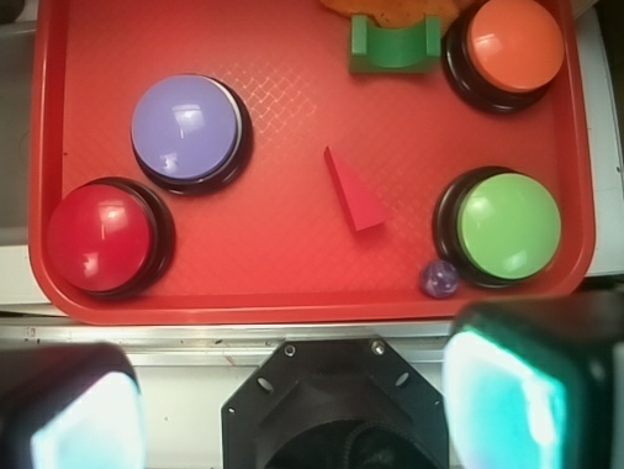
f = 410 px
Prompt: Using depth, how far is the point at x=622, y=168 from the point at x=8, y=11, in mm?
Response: Roughly 507 millimetres.

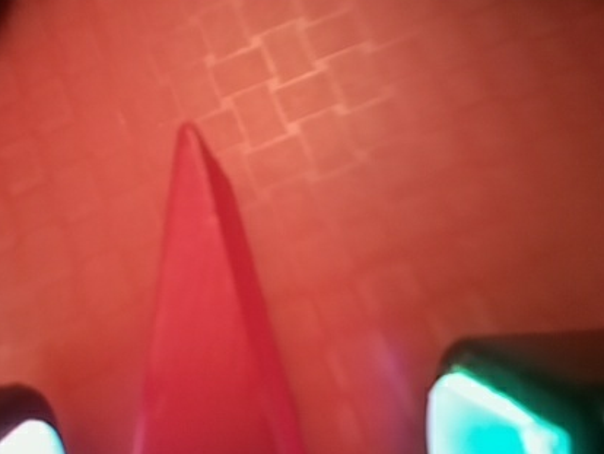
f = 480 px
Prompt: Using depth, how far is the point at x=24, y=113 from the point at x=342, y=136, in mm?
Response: Roughly 58 millimetres.

